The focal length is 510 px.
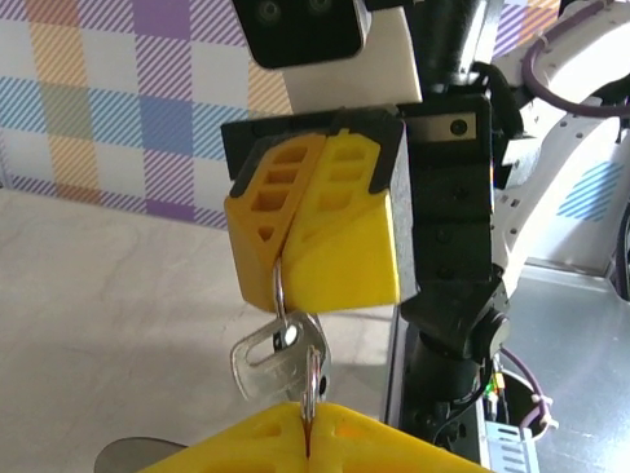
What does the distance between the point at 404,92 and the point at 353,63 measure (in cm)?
2.2

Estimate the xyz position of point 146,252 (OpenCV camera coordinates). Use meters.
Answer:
(-0.229, 0.022, 0.685)

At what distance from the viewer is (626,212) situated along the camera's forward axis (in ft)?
2.25

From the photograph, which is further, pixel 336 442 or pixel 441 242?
pixel 441 242

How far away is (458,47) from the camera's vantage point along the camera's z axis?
237 millimetres

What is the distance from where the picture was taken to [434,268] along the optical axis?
0.633 feet

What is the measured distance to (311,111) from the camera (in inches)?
7.45

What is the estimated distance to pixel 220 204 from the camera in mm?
837

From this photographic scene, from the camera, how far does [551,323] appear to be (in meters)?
0.63

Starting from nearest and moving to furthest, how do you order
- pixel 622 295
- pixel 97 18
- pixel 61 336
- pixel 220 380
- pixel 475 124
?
pixel 475 124
pixel 220 380
pixel 61 336
pixel 622 295
pixel 97 18

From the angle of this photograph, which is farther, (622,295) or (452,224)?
(622,295)

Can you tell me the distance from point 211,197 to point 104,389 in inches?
16.57

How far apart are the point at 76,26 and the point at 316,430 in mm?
830

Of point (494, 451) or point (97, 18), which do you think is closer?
point (494, 451)

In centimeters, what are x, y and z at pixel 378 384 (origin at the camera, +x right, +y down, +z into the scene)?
(6.4, 14.9, 51.1)

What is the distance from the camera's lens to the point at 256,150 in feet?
0.56

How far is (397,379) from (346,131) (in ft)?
1.31

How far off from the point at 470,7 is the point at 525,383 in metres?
0.42

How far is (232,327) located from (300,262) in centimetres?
45.9

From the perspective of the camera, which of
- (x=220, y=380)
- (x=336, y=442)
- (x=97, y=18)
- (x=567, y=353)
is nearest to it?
(x=336, y=442)

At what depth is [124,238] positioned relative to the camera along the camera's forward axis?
0.71 meters

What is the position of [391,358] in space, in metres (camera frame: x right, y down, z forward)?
(0.082, 0.132, 0.547)

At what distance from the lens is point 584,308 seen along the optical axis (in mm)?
661
